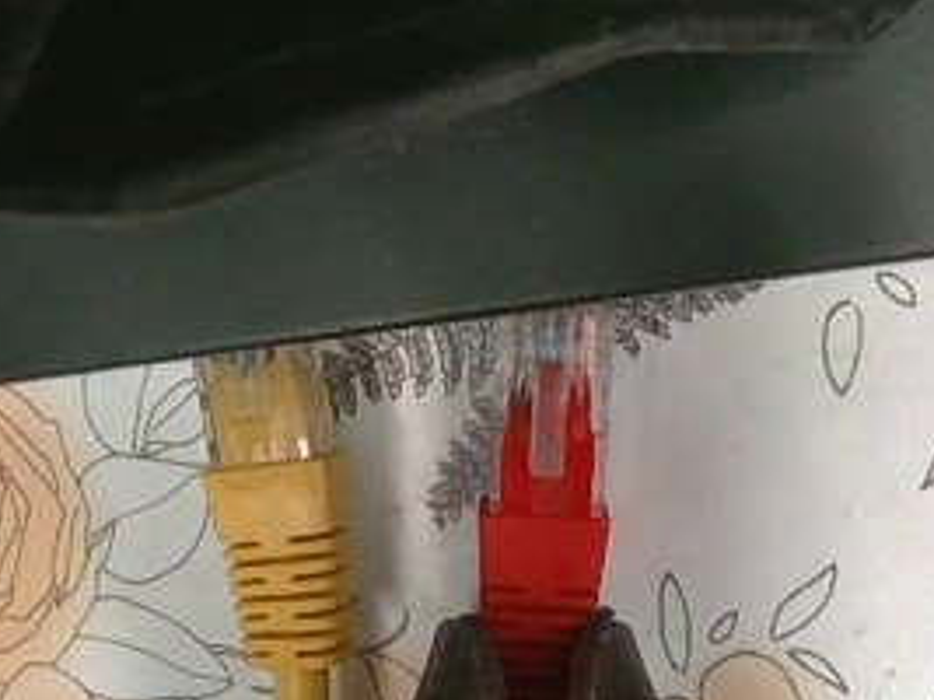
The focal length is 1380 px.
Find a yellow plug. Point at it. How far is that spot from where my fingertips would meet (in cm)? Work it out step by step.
Where the fingertips would meet: at (548, 654), depth: about 14.9 cm
Yellow plug: at (274, 481), depth: about 13.8 cm
Forward = object depth - fingertip depth = 13.8 - 14.9 = -1.1 cm
Right of the fingertips: about -2.7 cm
Down from the fingertips: about -1.9 cm
Total distance = sqrt(forward^2 + right^2 + down^2) = sqrt((-1.1)^2 + (-2.7)^2 + (-1.9)^2) = 3.5 cm
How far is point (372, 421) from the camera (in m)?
0.155
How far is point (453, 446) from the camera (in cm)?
15.5
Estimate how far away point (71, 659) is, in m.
0.164
